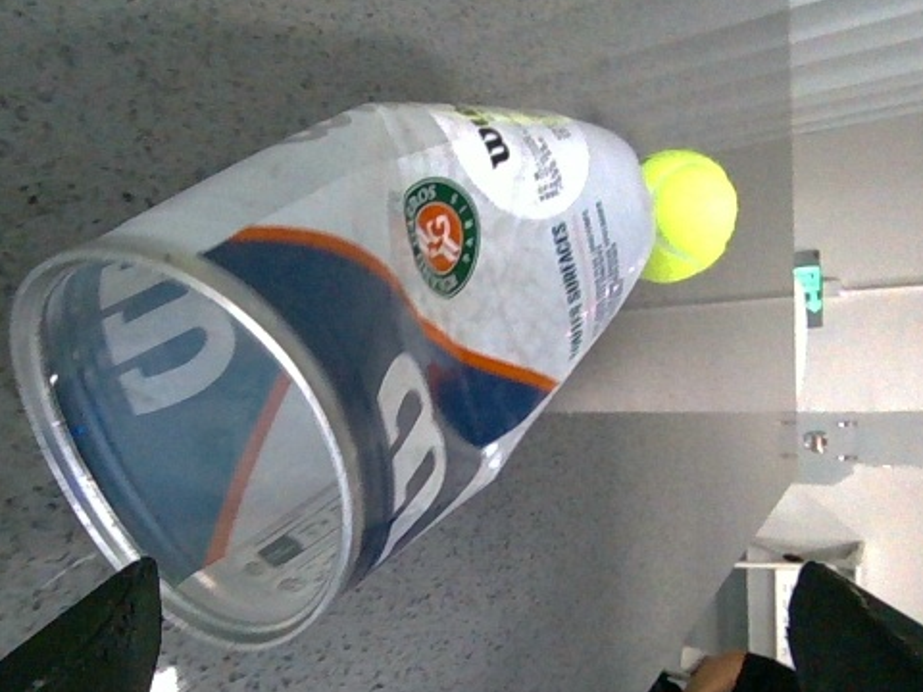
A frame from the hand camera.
Prompt: To slip past the ball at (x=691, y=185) without contact, should the gripper travel along the right or left part of the frame?
Response: Left.

Prompt: The ball should sit in the middle of the final image. Adding canvas is not allowed, only trimming: which side, left or right?
Response: Left.

